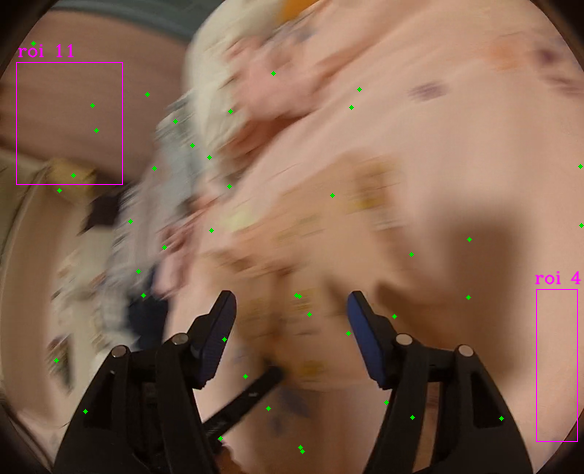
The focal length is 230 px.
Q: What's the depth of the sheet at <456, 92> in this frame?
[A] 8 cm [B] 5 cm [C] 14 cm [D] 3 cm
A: C
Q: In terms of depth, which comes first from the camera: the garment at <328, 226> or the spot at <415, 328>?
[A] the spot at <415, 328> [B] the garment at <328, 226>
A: A
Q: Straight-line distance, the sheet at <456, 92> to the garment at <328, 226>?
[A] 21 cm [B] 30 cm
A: A
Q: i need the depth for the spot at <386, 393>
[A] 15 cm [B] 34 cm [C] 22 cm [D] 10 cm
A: A
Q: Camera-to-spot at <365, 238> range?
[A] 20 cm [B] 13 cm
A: A
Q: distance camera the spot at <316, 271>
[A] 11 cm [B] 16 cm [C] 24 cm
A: C
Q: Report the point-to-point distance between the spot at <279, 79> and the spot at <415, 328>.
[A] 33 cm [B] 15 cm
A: A
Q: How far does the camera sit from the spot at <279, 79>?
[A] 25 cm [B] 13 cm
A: A
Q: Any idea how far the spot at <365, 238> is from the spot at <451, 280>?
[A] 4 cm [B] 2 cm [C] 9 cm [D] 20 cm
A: C
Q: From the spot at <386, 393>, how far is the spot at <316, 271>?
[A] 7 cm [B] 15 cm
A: B
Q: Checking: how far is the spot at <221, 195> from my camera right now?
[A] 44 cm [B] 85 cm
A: A
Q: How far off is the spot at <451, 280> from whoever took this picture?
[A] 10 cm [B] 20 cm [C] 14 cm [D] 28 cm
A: C
